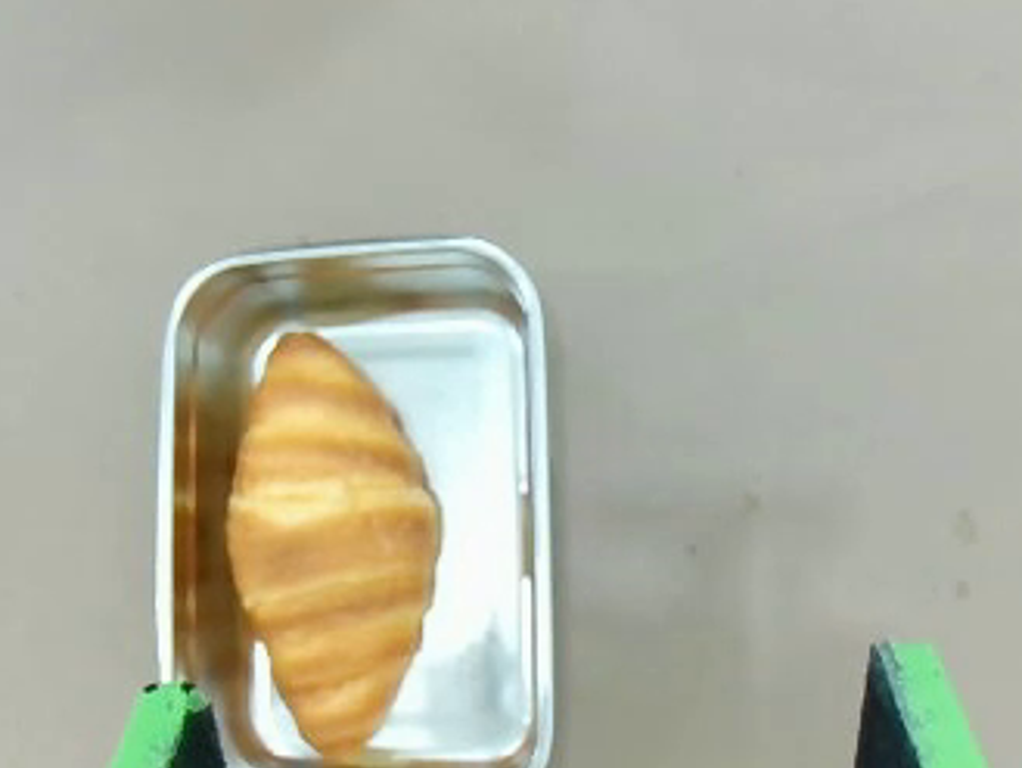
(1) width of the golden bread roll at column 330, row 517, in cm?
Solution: 6.8 cm.
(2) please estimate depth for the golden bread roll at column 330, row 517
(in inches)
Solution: 14.0 in.
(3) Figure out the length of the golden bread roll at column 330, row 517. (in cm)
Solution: 12.8 cm.
